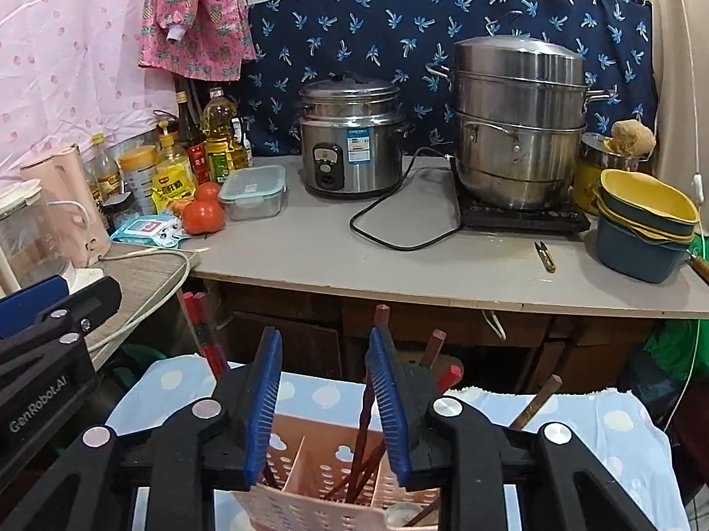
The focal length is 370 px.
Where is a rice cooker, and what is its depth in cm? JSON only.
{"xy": [351, 122], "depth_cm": 75.4}
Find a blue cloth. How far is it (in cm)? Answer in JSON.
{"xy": [374, 30], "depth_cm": 86.9}
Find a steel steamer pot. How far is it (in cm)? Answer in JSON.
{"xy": [520, 92], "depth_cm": 53.0}
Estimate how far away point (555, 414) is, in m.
0.352
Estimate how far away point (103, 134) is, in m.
0.787
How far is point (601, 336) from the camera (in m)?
0.608
